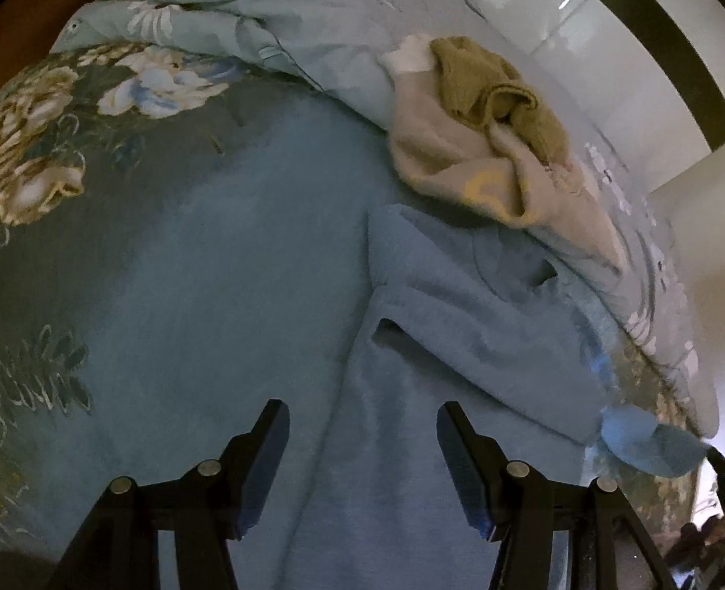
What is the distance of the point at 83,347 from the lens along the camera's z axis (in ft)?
0.467

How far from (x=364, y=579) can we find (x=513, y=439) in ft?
0.561

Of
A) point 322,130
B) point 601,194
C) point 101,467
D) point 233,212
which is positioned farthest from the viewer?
point 601,194

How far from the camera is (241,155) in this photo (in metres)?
0.239

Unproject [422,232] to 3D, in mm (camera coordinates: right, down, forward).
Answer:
(54, -57, 282)

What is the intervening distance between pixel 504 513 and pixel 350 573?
0.163 m

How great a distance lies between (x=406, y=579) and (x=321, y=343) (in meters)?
0.186

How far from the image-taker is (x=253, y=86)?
281 millimetres

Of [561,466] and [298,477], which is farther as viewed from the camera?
[561,466]

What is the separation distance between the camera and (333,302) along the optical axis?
224mm

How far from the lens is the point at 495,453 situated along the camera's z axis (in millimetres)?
81

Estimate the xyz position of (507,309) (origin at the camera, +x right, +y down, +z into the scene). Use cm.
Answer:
(14.2, 1.2, 29.1)

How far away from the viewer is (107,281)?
0.533ft

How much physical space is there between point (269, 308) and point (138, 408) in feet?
0.354

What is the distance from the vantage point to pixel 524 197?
10.99 inches

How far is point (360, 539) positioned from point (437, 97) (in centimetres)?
40.7

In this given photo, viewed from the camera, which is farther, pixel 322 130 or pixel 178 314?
pixel 322 130

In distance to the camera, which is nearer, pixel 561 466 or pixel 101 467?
pixel 101 467

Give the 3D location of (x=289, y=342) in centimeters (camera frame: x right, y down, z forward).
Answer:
(-4.7, 3.0, 20.1)

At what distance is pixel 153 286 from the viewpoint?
6.94 inches

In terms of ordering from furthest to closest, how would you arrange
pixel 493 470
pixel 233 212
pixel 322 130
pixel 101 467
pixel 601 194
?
pixel 601 194 → pixel 322 130 → pixel 233 212 → pixel 101 467 → pixel 493 470

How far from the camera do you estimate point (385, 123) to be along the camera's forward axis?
12.25 inches

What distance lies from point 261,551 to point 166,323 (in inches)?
6.06
